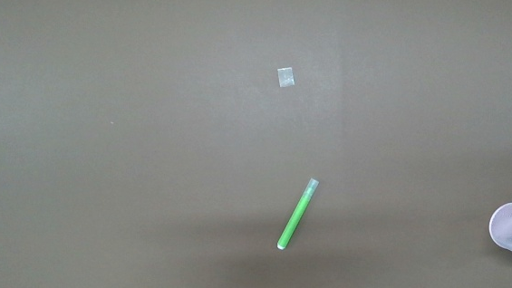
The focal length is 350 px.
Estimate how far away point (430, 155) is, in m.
0.588
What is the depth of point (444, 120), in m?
0.582
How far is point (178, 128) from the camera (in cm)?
59.2
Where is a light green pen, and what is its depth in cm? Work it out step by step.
Pixel: (299, 211)
Endpoints: (279, 249), (315, 180)
Span in pixels = sqrt((315 - 279)^2 + (249 - 180)^2) = 78 px
True span ≈ 13.3 cm
Distance = focal length * true span / span in pixels = 350 * 13.3 / 78 = 59.7 cm
